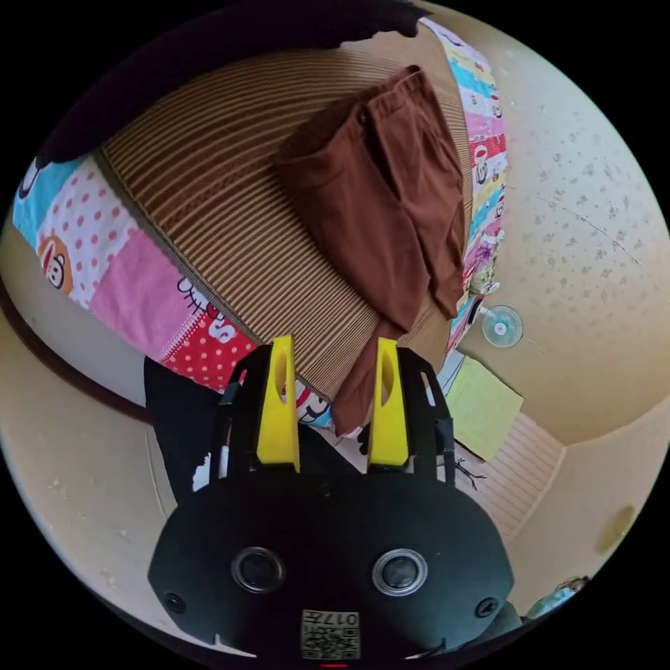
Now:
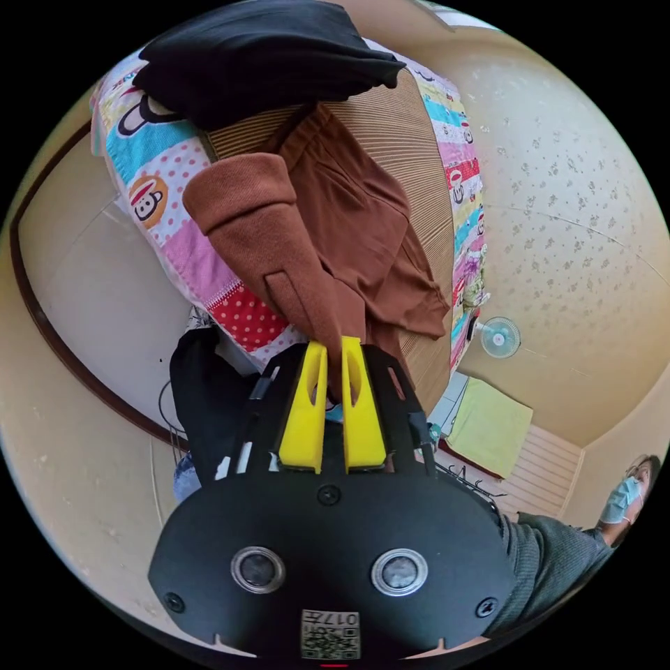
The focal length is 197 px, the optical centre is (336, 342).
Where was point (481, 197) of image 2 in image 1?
[504, 178]
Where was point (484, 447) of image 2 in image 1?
[470, 428]
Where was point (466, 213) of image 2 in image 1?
[487, 194]
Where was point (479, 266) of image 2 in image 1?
[493, 254]
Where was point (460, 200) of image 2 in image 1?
[482, 180]
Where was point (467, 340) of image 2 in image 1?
[468, 324]
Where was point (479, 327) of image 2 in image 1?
[482, 312]
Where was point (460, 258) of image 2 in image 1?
[473, 243]
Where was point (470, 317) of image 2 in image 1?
[474, 301]
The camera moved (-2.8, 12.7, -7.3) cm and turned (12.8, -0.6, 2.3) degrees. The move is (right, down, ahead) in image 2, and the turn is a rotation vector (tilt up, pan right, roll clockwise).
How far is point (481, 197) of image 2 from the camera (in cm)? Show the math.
Same point in image 1: (504, 178)
Lens distortion: too large to triangulate
Estimated depth ≈ 81.1 cm
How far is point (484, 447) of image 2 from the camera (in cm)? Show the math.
Same point in image 1: (470, 428)
Lens distortion: too large to triangulate
Estimated depth ≈ 151.5 cm
